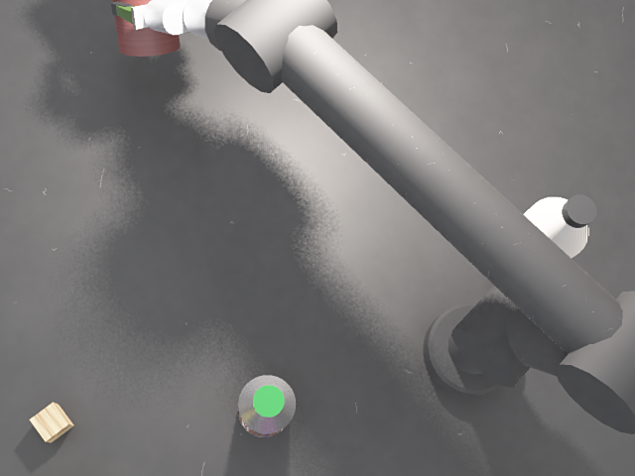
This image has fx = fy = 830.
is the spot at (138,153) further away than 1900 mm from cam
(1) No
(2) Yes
(1)
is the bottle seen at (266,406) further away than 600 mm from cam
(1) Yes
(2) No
(1)
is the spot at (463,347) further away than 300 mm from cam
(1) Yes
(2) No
(1)
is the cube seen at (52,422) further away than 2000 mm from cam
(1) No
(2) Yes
(1)
